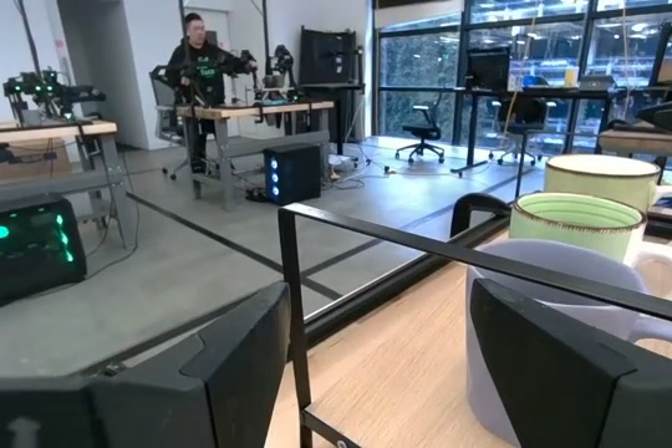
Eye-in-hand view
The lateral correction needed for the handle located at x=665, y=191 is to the right.
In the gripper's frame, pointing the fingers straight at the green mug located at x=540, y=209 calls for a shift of 133 millimeters to the right and 31 millimeters down.
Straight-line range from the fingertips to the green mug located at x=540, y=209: 227 millimeters.
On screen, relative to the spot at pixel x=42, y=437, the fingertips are higher.
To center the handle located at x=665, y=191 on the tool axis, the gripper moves 259 millimeters to the right and 29 millimeters down.
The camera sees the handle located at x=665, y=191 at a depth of 333 millimeters.
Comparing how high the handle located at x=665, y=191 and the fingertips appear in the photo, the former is higher.
